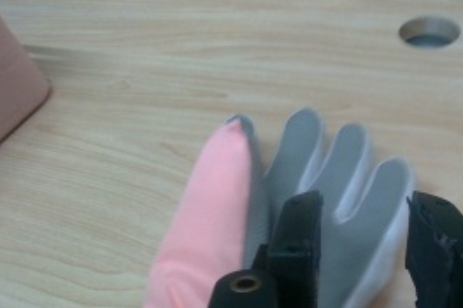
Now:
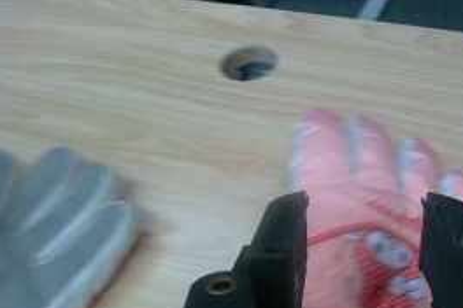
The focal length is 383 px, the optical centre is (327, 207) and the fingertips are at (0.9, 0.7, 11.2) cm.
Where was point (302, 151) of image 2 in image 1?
out of view
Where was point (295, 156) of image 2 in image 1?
out of view
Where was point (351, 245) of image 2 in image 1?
out of view
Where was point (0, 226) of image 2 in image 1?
[280, 188]
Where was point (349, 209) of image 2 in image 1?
out of view
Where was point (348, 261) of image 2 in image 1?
out of view
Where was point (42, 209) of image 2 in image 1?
[307, 171]
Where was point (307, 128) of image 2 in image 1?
out of view
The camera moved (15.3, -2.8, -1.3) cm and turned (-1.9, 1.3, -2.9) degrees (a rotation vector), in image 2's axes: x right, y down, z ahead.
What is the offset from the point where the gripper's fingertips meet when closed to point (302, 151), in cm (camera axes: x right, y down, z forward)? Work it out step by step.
Same point in image 1: out of view, so can't triangulate
Depth by eye ≈ 19.6 cm
Right of the camera = (x - centre x) × depth / focal length = (302 - 327) × 19.6 / 383 = -1.3 cm
Down from the camera = (y - centre y) × depth / focal length = (151 - 207) × 19.6 / 383 = -2.9 cm
Offset = (right, down, depth) - fingertips = (-1.3, -2.9, 19.6) - (0.9, 0.7, 11.2) = (-2.2, -3.6, 8.4) cm
If I closed now, would that point be between the fingertips? no
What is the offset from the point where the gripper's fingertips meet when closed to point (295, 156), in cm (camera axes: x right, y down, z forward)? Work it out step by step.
Same point in image 1: out of view, so can't triangulate
Depth by eye ≈ 19.7 cm
Right of the camera = (x - centre x) × depth / focal length = (295 - 327) × 19.7 / 383 = -1.6 cm
Down from the camera = (y - centre y) × depth / focal length = (156 - 207) × 19.7 / 383 = -2.6 cm
Offset = (right, down, depth) - fingertips = (-1.6, -2.6, 19.7) - (0.9, 0.7, 11.2) = (-2.5, -3.3, 8.5) cm
If I closed now, would that point be between the fingertips? no
